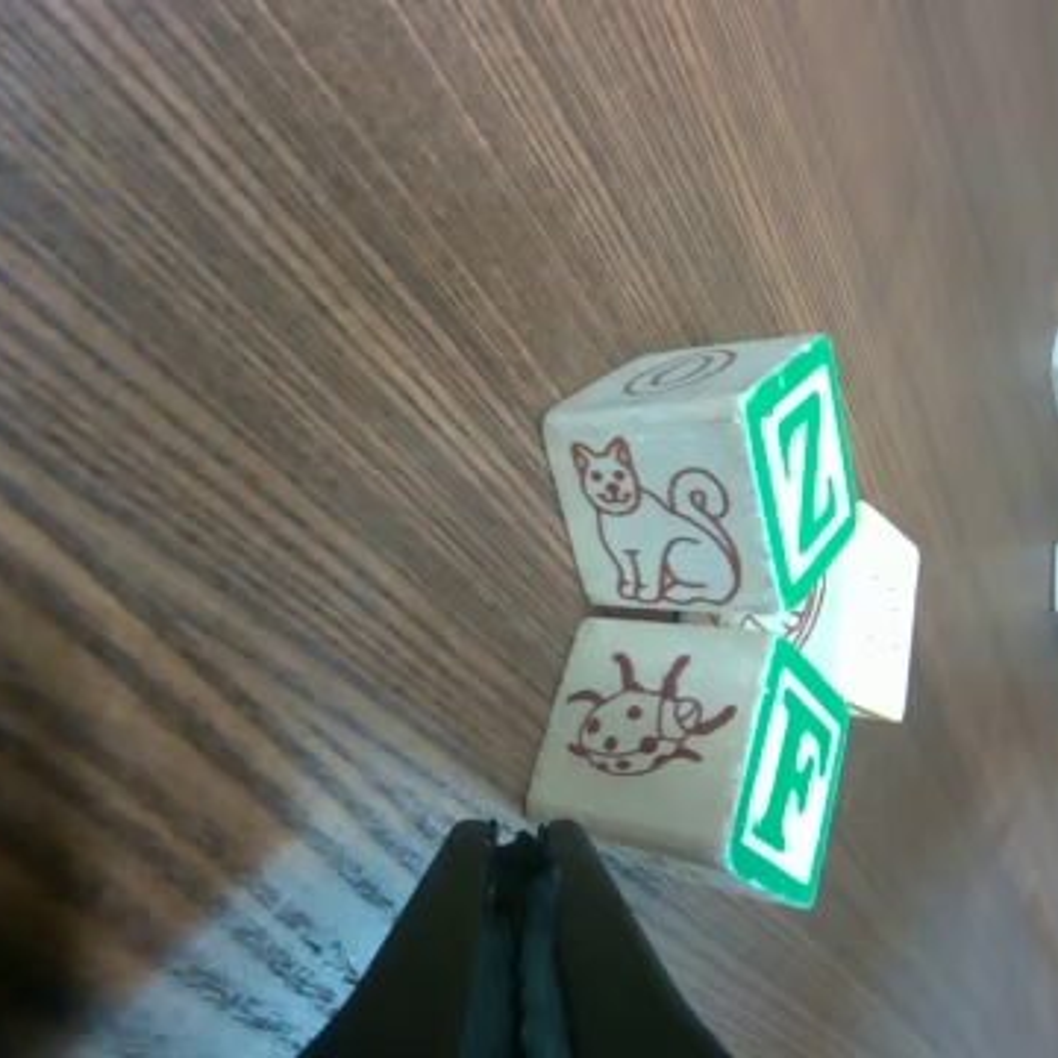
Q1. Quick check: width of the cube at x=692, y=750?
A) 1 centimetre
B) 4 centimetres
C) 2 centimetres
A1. B

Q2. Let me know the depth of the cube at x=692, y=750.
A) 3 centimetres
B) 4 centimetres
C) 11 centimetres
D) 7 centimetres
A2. C

